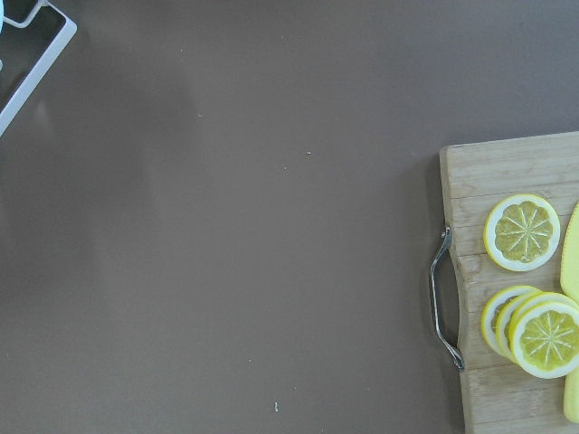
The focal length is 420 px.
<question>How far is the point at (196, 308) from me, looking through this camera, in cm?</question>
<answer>33.8cm</answer>
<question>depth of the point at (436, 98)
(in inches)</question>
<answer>13.1in</answer>
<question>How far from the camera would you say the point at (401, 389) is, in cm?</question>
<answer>34.2cm</answer>
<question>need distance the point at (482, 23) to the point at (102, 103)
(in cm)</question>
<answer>30.5cm</answer>
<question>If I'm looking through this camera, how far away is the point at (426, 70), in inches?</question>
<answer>13.1in</answer>
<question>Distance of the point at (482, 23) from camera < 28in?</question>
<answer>Yep</answer>
